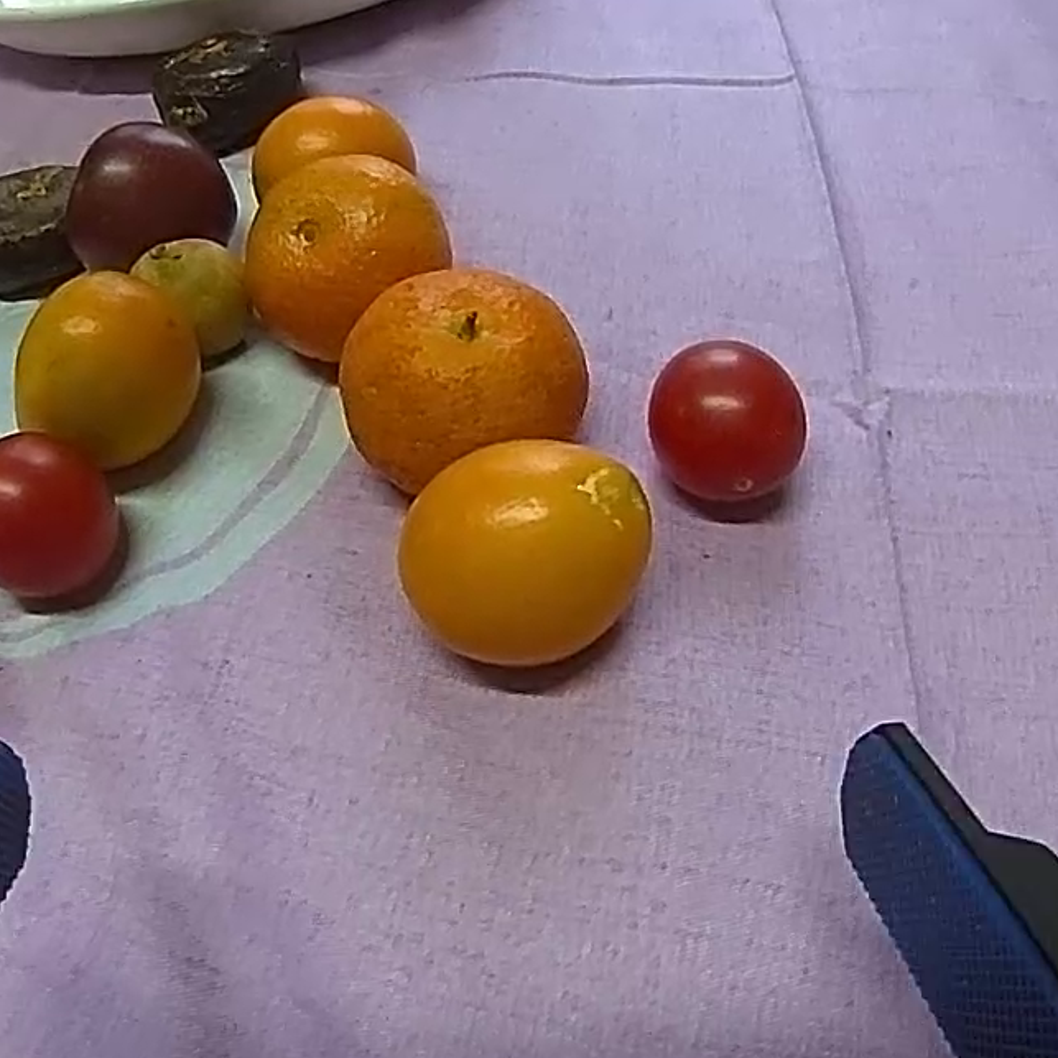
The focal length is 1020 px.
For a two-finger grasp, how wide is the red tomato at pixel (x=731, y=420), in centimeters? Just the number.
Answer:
2.8
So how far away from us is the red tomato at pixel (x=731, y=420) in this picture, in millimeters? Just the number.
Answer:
169
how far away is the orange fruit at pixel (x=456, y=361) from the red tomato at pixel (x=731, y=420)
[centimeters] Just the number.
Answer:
4.8
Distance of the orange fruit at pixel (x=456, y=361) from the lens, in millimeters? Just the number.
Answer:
170
